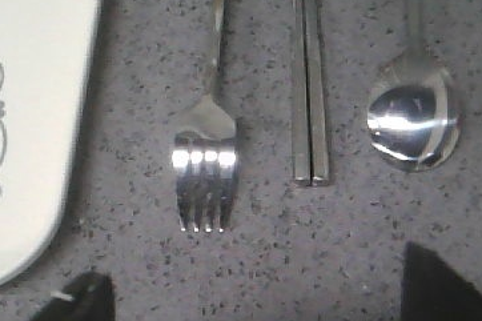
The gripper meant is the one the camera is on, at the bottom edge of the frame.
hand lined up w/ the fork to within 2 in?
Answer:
Yes.
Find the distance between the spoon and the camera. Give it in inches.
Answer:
Around 10.5 in.
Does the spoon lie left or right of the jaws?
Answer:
Right.
